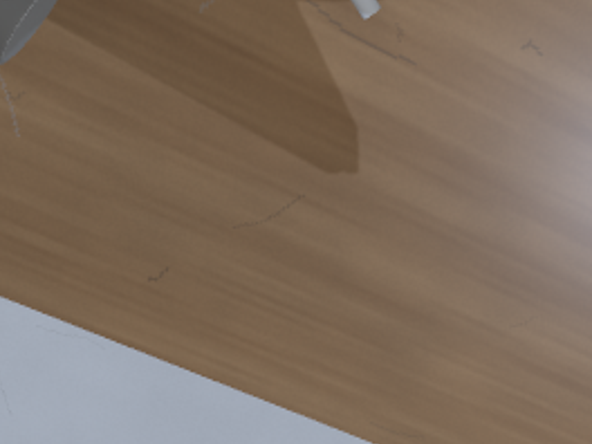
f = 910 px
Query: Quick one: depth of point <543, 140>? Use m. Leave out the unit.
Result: 0.183
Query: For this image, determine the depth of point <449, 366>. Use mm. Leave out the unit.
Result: 208
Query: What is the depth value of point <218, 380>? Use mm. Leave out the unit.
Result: 216
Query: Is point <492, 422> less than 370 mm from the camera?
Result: Yep.
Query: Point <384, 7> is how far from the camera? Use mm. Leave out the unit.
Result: 177
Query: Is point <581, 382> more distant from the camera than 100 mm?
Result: Yep.
